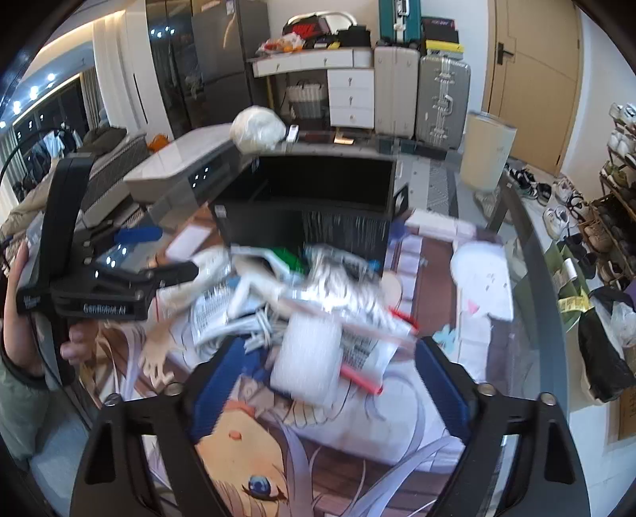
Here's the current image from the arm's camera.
1. The point at (453, 268) closer than 20 inches to the lens?
[1] No [2] Yes
2
2. How far from the camera would you say the printed cartoon mat located at (278, 457) is?
[1] 2.8 inches [2] 1.5 inches [3] 5.3 inches [4] 9.9 inches
3
3. Camera distance of the point at (184, 370)?
[1] 44.0 inches [2] 12.9 inches [3] 23.8 inches [4] 7.0 inches
4
4. Which is at less depth: the point at (532, 329) or the point at (387, 70)?
[1] the point at (387, 70) [2] the point at (532, 329)
2
5. distance camera the point at (377, 248)
[1] 1.3 inches [2] 2.4 inches [3] 4.4 inches [4] 8.1 inches
4
